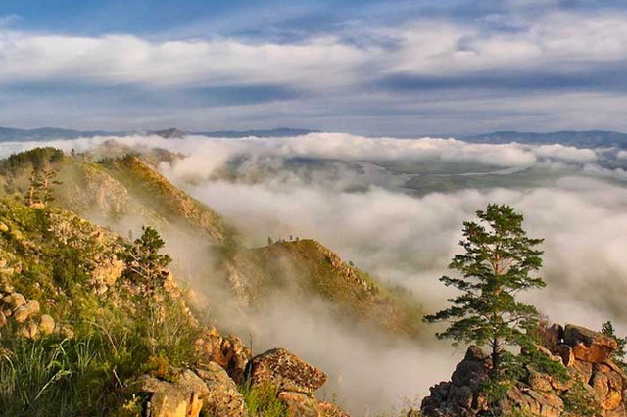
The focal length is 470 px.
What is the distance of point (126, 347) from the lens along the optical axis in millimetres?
7084

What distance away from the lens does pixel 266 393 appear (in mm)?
7869

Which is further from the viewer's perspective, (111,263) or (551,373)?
(111,263)

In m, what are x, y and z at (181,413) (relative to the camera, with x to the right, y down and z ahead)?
(-1.57, 2.45, 5.45)

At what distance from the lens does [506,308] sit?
32.4 m

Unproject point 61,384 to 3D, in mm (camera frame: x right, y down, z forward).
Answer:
(-3636, 2539, 6587)

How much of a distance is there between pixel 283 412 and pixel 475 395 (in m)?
27.9

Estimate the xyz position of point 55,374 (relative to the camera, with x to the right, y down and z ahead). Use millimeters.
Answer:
(-3788, 2441, 6711)

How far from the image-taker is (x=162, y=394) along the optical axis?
5.39 meters

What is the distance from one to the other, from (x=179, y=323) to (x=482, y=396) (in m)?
28.8

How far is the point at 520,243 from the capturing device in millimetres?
32987

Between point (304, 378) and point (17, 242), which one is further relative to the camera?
point (17, 242)

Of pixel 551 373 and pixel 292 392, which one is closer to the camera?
pixel 292 392

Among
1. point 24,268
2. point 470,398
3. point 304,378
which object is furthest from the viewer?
point 24,268

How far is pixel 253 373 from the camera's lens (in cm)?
911

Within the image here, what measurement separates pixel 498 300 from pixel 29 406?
31.1m

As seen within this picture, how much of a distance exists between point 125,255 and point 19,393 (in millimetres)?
46831

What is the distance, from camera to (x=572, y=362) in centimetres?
3880

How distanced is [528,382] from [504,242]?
10226mm

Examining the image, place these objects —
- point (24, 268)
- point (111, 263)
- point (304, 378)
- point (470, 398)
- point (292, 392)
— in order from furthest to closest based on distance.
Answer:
point (111, 263) → point (24, 268) → point (470, 398) → point (304, 378) → point (292, 392)

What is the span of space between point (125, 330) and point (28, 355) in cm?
161

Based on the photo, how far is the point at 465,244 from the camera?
33.9 m

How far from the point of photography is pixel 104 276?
1978 inches
